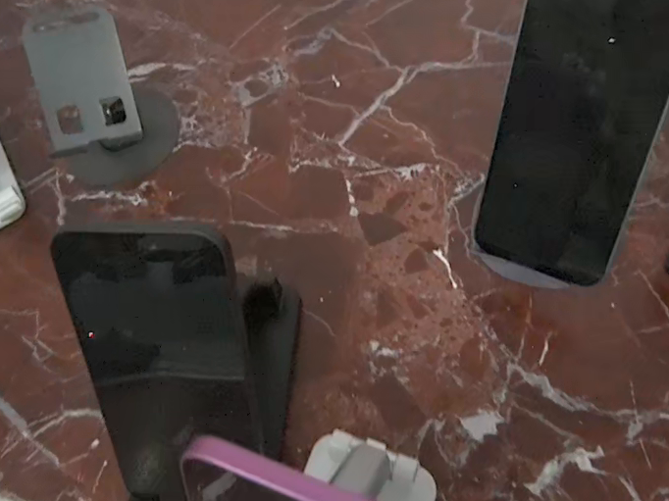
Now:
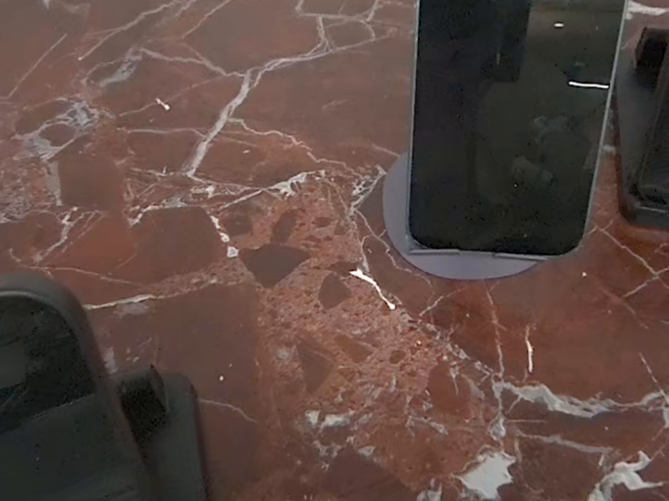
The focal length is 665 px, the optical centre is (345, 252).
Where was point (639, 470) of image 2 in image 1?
[592, 458]
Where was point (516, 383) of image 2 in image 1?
[525, 369]
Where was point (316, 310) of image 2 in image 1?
[399, 272]
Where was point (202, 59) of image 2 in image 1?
[375, 49]
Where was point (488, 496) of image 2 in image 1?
[475, 437]
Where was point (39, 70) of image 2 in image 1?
[255, 31]
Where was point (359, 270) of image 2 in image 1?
[440, 251]
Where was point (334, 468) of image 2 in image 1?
[378, 383]
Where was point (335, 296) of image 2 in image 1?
[416, 266]
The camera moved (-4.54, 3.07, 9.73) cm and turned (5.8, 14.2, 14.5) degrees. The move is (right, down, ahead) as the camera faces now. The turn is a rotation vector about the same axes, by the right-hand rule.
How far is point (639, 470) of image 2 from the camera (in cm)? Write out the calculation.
Same point in image 1: (592, 458)
Lens distortion: small, but non-square pixels can throw off triangulation
Depth by eye ≈ 24.8 cm
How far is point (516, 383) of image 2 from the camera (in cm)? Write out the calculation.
Same point in image 1: (525, 369)
Lens distortion: small, but non-square pixels can throw off triangulation
Depth by eye ≈ 27.0 cm
